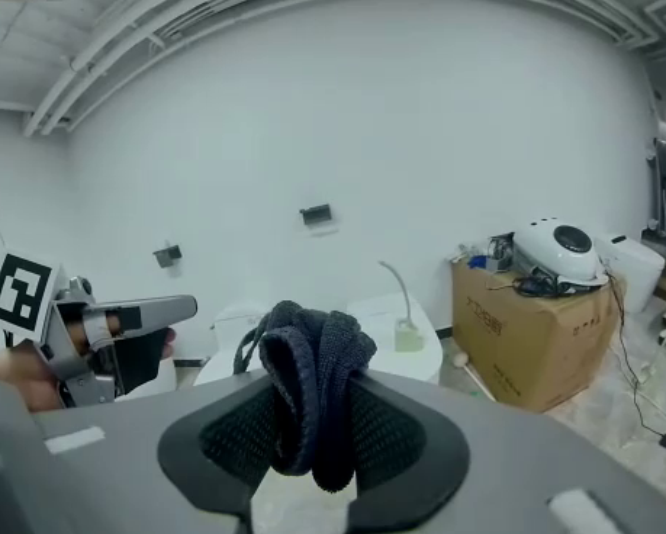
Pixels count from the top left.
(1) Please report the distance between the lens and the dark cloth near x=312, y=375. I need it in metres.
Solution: 0.091 m.
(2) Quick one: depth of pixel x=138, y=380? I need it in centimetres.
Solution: 15.5 cm.
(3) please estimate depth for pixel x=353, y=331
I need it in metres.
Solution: 0.104 m.
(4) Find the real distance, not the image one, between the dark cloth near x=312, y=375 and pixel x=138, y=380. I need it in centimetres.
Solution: 20.3 cm.
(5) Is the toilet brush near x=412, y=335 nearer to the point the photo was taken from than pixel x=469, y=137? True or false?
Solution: True.
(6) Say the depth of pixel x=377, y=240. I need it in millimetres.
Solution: 1378 mm.
